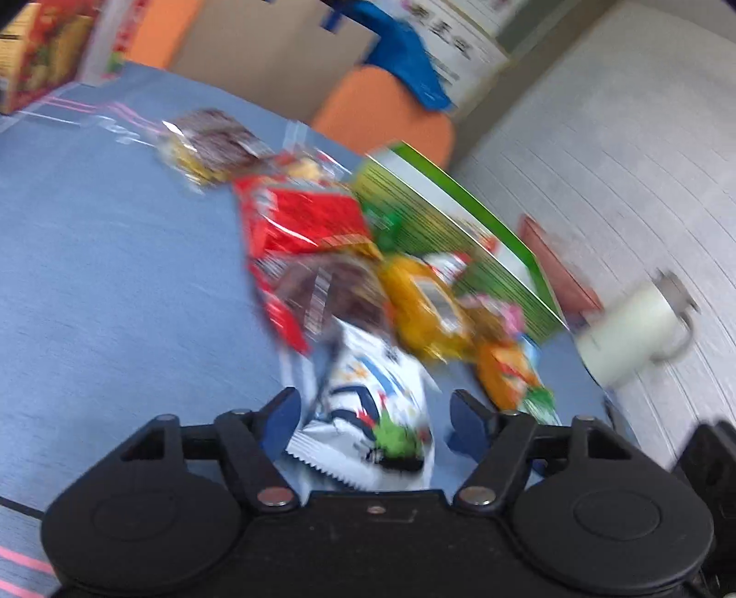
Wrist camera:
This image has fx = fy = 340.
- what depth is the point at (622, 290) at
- 24.3 inches
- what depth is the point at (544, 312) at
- 12.9 inches
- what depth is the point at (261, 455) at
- 2.9 inches
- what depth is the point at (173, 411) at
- 4.8 inches
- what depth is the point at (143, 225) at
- 6.6 inches
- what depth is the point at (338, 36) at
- 23.4 inches
